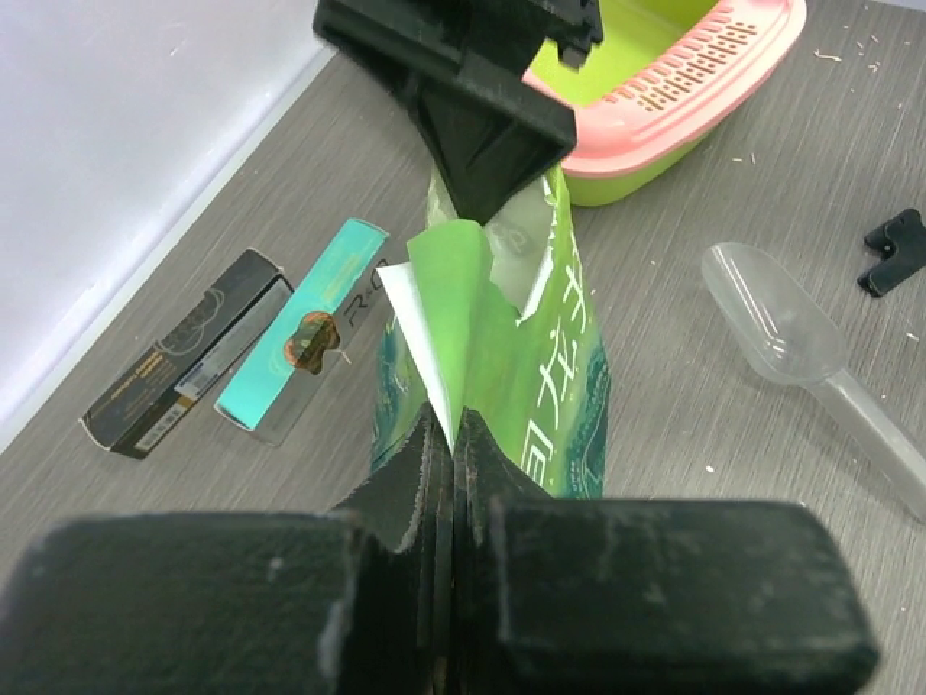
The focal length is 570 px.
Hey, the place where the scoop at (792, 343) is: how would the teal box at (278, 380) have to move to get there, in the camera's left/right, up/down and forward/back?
14.6 inches right, 1.0 inches up, 0.6 inches back.

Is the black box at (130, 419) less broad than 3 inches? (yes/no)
Yes.

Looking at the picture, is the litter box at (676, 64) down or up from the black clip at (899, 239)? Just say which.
Up.

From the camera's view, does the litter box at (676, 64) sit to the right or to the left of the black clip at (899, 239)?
Left.

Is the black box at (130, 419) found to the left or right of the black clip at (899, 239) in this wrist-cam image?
Left.

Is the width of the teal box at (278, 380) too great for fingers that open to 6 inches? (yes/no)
No.

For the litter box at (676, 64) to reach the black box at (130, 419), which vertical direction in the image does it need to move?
Down.

